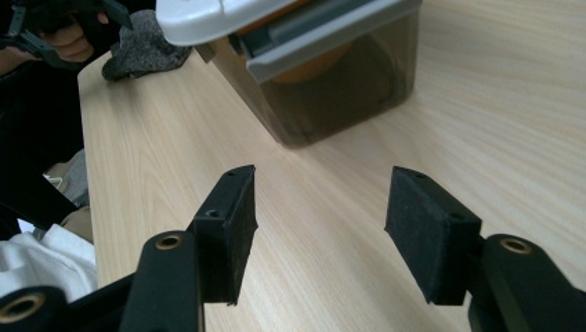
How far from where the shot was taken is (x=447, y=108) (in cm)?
22.5

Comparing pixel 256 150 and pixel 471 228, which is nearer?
pixel 471 228

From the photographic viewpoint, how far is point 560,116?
191 millimetres

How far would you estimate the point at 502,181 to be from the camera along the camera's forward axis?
18.0cm

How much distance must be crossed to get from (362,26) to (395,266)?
0.131 m

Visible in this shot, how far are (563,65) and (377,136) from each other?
0.136 meters

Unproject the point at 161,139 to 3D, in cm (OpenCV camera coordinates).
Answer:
(-14.8, -3.0, 33.6)

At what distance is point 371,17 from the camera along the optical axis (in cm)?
14.0

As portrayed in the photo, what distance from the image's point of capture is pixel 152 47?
0.424 m

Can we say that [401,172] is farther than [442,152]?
No

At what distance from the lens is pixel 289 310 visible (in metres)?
0.180

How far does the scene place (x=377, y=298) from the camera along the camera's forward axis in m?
0.167

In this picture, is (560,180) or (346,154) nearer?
(560,180)

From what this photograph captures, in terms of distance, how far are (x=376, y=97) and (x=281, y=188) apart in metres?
0.101

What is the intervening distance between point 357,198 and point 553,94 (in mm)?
149

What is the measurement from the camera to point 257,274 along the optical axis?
0.201 meters

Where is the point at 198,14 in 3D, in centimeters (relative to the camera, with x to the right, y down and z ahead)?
(-4.4, -7.1, 14.0)

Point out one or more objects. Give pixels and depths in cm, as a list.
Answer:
- box (332, 83): 20.0 cm
- cloth (141, 47): 42.7 cm
